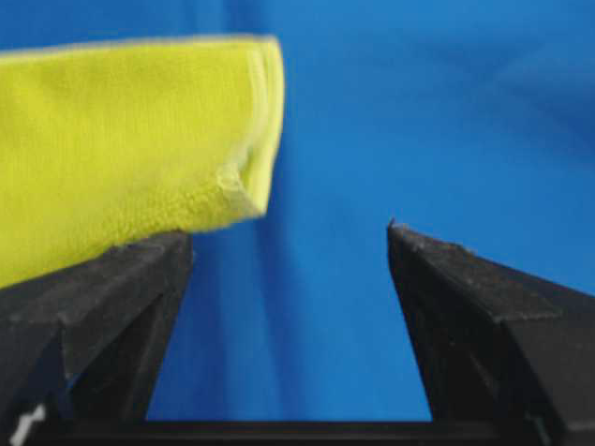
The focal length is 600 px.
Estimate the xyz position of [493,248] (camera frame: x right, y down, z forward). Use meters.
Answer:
(0.092, 0.012, 0.282)

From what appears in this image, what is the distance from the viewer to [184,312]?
0.840 feet

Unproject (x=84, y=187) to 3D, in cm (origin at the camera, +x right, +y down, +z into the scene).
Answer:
(-8.8, -1.5, 24.5)

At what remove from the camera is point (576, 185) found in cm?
29.4

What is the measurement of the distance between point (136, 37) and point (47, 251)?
0.372ft

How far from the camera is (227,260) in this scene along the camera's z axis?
10.36 inches

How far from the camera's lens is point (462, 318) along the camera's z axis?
111 millimetres

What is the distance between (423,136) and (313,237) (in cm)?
7.5

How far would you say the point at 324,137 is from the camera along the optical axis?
0.932 ft

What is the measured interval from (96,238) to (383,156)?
0.136 metres

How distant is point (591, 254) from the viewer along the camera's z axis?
0.943 feet

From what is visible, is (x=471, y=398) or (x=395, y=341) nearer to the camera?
(x=471, y=398)

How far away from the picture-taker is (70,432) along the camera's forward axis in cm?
9.2

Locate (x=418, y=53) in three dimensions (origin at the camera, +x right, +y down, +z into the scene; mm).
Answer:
(61, -85, 299)

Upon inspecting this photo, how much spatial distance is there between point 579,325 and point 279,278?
0.181 m

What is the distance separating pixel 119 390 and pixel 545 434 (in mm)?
84

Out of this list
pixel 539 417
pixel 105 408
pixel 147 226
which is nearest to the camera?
pixel 539 417

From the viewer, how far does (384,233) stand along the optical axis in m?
0.277

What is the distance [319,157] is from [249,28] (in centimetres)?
7.4

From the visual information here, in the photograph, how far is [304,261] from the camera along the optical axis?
269 millimetres

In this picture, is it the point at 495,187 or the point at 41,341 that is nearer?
the point at 41,341

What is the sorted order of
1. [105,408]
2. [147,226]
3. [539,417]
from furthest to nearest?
[147,226], [105,408], [539,417]

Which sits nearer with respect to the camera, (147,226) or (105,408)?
(105,408)
